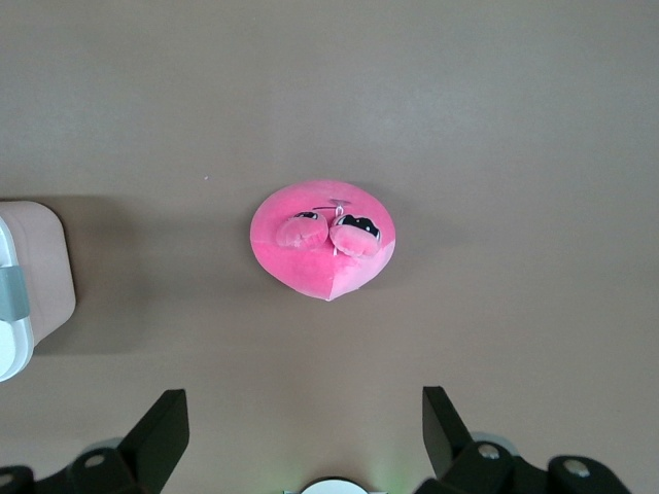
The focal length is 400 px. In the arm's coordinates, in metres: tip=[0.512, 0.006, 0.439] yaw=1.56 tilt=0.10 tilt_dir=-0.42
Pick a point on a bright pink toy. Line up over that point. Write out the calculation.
Bright pink toy: pixel (321, 234)
Going straight down, the gripper lands at: (329, 249)
Offset right in the picture: about -0.006 m
Offset up in the picture: about 0.022 m
Picture right, in the arm's axes = (cos(yaw), sin(yaw)) = (cos(1.56), sin(1.56)) = (0.011, 1.000)
Picture up, in the arm's axes = (-sin(yaw), cos(yaw)) = (-1.000, 0.011)
Move = offset right * picture right + offset up * picture up = -0.006 * (0.011, 1.000) + 0.022 * (-1.000, 0.011) = (-0.022, -0.006) m
Target = tip + move = (0.512, 0.006) + (-0.022, -0.006) = (0.490, 0.000) m
Length of the move = sqrt((-0.022)^2 + (-0.006)^2) = 0.023 m
Lined up before the move (within 0.02 m)? 0.023 >= 0.02, so no
